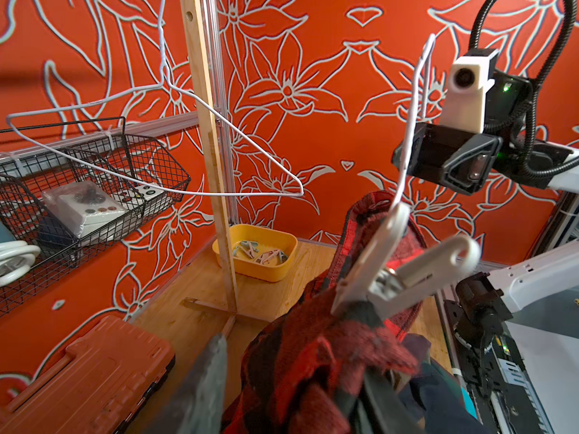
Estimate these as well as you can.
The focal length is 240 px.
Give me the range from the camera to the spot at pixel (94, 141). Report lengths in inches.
I'd estimate 17.7 in.
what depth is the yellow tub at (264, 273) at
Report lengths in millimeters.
It's about 689 mm away.
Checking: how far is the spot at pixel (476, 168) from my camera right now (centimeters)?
About 29.1 cm from the camera.
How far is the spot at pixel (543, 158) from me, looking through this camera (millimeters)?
Somewhere near 333 mm.
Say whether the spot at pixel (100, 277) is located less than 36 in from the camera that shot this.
yes
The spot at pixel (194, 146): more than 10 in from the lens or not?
yes
